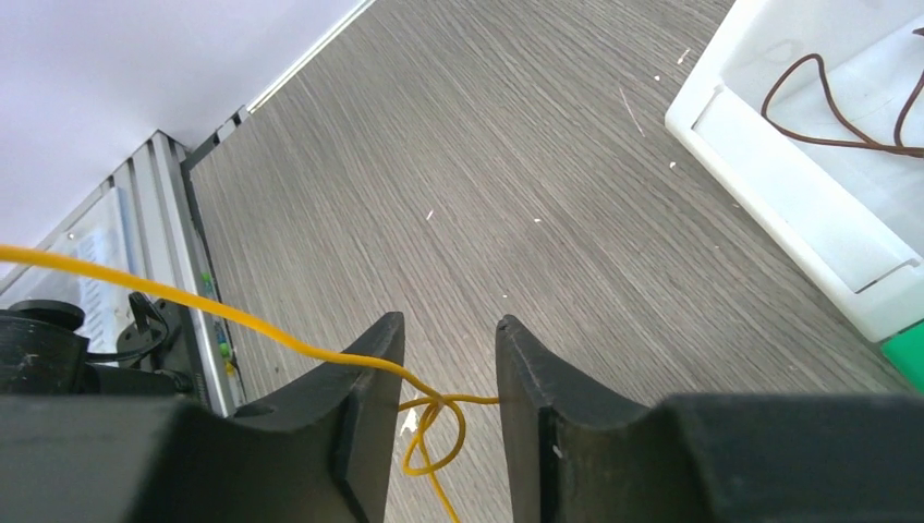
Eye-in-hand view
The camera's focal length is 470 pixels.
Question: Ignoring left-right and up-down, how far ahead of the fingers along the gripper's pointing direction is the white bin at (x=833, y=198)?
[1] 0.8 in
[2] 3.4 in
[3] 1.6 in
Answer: [3]

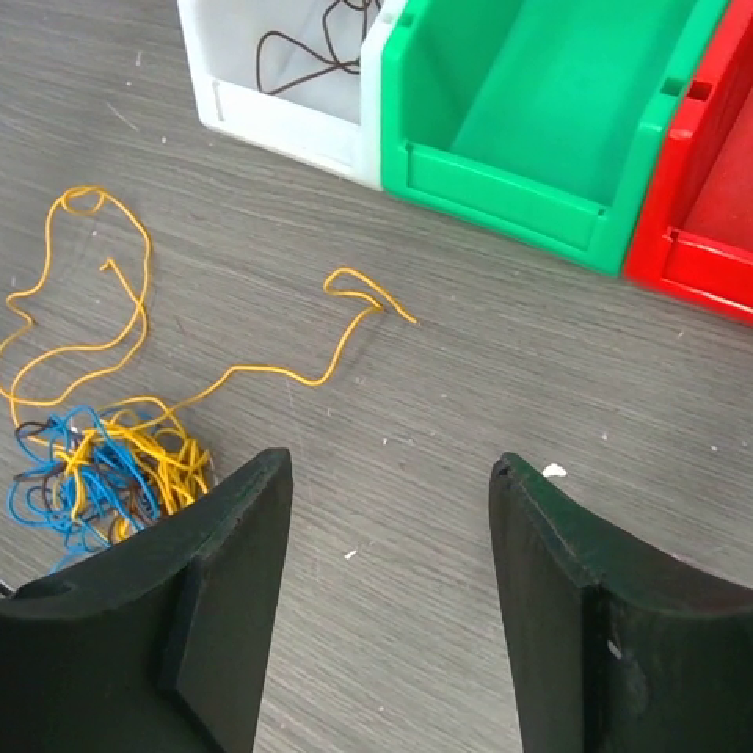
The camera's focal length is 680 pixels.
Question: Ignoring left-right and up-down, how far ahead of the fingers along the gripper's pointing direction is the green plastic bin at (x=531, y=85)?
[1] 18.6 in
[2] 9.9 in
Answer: [2]

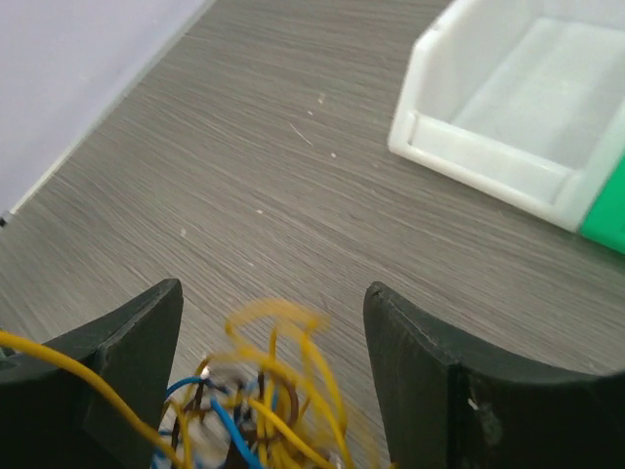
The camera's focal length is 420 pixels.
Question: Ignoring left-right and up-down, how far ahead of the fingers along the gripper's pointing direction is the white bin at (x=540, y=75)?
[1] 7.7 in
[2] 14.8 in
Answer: [1]

